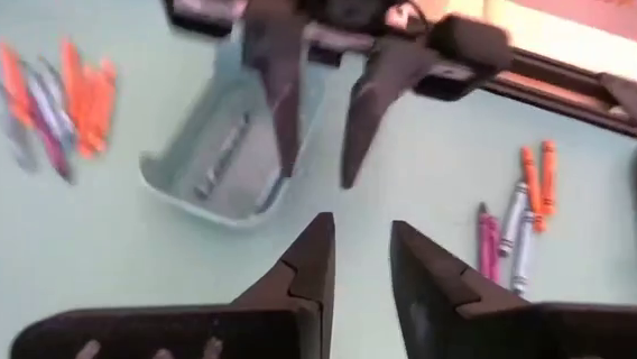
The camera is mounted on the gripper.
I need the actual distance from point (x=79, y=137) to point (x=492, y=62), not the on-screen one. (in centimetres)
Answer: 32.9
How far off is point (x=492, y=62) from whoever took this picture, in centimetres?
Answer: 19.6
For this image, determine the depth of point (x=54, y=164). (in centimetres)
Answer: 31.3
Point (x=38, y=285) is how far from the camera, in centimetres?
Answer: 27.4
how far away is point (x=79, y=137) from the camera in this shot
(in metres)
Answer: 0.323
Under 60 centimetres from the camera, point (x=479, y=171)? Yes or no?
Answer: Yes
